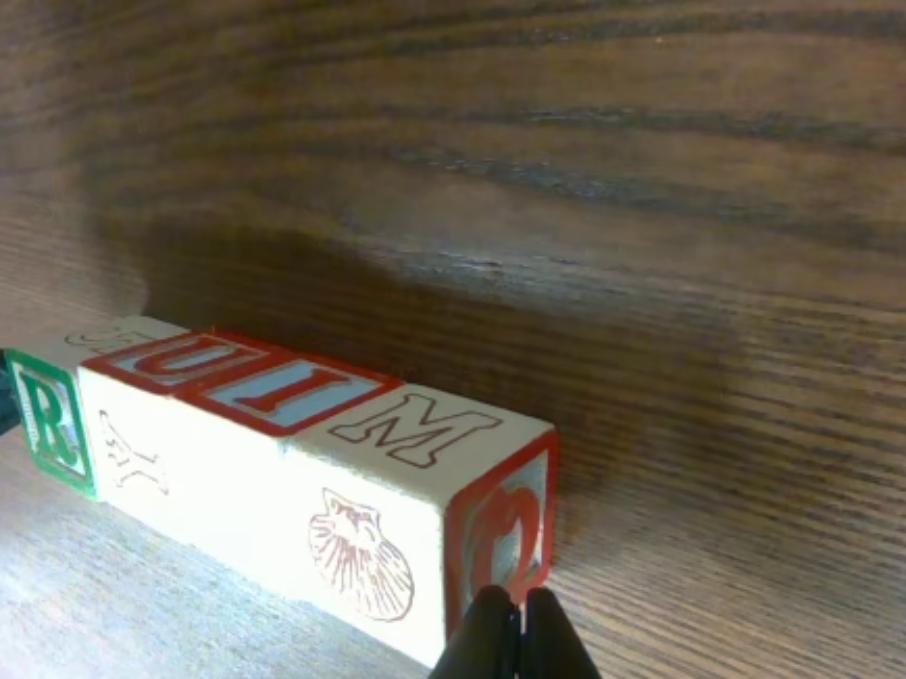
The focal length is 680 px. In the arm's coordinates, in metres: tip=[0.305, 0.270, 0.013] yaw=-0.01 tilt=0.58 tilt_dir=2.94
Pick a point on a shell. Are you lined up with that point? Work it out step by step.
Shell: pixel (363, 546)
Going straight down, the gripper lands at: (586, 544)
Offset right in the image ≈ -0.021 m
Offset up in the image ≈ 0.009 m
Image right, in the arm's axes = (cos(yaw), sin(yaw)) = (cos(-0.01), sin(-0.01)) = (1.000, -0.010)
Image up, in the arm's axes = (-sin(yaw), cos(yaw)) = (0.010, 1.000)
Move = offset right * image right + offset up * image up = -0.021 * (1.000, -0.010) + 0.009 * (0.010, 1.000) = (-0.021, 0.009) m
Goal = tip + move = (0.305, 0.270) + (-0.021, 0.009) = (0.284, 0.279) m
Distance to move = sqrt((-0.021)^2 + 0.009^2) = 0.023 m
Lined up (within 0.02 m)? 0.023 >= 0.02, so no
